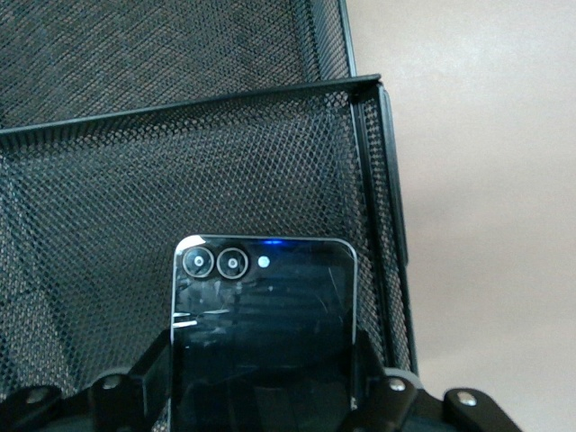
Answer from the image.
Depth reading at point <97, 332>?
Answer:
roughly 11.4 in
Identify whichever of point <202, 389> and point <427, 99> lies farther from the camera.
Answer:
point <427, 99>
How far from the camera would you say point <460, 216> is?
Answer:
roughly 12.4 in
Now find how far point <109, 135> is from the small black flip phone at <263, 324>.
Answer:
roughly 3.9 in
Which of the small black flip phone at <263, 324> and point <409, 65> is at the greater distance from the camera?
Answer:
point <409, 65>
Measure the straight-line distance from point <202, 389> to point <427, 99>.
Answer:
roughly 11.0 in
